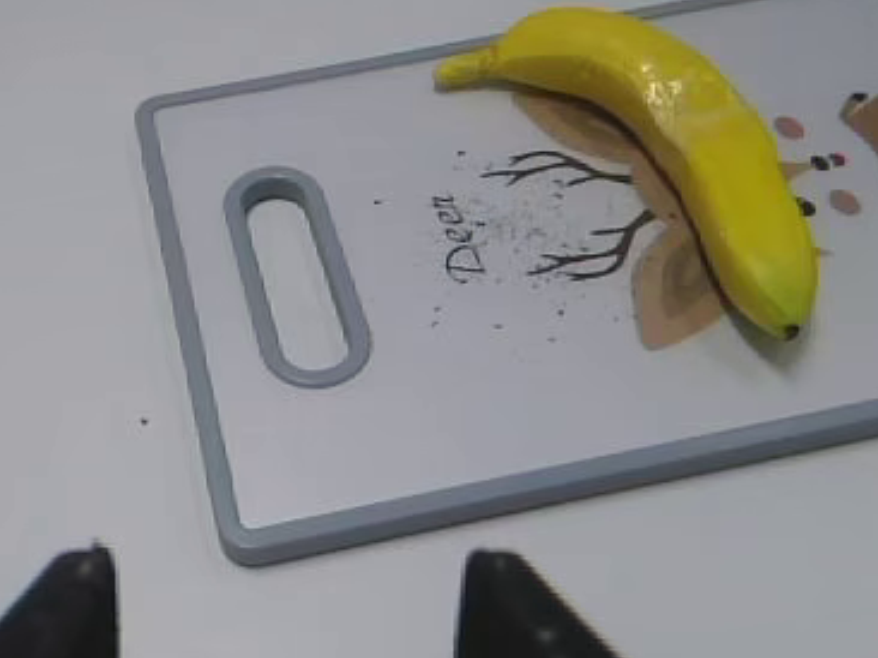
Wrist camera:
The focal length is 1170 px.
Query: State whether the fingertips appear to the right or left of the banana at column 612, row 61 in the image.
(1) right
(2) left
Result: 2
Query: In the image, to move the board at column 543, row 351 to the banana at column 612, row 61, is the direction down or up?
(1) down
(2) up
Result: 2
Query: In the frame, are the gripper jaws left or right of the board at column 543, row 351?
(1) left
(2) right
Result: 1
